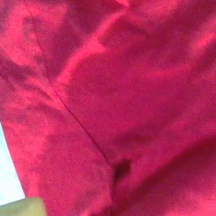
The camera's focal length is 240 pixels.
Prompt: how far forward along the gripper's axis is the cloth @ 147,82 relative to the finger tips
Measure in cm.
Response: Only counting the approach direction, the cloth @ 147,82 is forward of the fingertip plane by 11.1 centimeters.

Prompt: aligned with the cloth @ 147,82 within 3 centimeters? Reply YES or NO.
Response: YES

